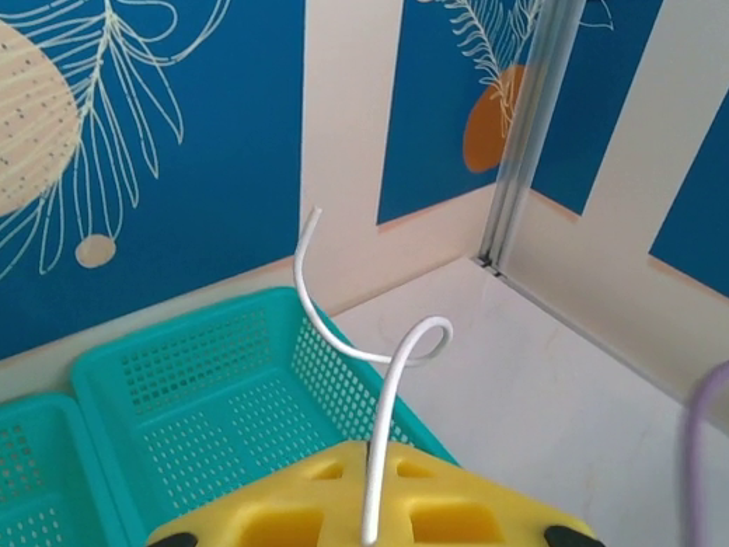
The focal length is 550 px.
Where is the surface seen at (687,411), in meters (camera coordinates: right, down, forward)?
(0.416, 0.178, 0.707)

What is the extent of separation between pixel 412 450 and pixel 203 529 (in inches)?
1.37

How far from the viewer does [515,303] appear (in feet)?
2.777

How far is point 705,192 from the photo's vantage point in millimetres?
676

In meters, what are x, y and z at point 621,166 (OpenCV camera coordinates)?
(0.352, -0.147, 0.750)

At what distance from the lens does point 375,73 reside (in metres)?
0.607

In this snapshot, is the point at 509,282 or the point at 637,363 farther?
the point at 509,282

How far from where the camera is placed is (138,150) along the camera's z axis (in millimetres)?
485

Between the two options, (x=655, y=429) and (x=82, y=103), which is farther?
(x=655, y=429)

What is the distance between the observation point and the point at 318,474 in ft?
0.262

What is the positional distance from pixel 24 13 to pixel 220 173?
21.2cm

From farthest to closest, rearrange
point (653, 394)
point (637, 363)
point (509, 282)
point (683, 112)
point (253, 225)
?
point (509, 282), point (637, 363), point (653, 394), point (683, 112), point (253, 225)

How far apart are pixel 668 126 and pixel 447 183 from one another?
0.289 metres

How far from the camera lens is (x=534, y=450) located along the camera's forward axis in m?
0.637

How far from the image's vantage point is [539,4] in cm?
71.8

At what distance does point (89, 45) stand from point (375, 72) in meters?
0.296

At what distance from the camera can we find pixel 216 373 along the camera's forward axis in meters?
0.651

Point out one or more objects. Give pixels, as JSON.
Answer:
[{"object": "white cable", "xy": [380, 449]}]
